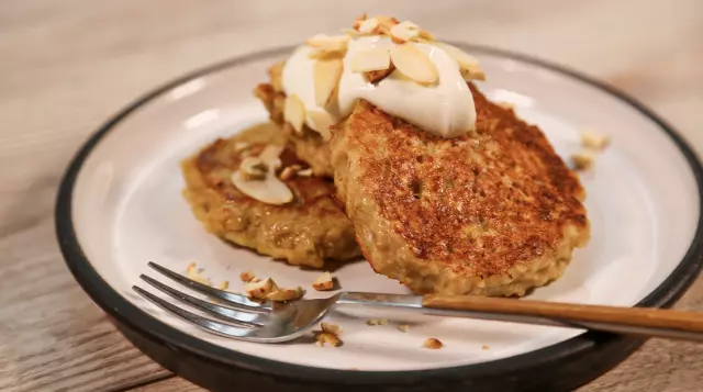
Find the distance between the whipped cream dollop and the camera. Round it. about 13 inches
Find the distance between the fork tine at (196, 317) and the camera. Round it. about 12 inches
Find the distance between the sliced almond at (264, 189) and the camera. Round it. about 13 inches
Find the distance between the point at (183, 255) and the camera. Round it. about 13 inches
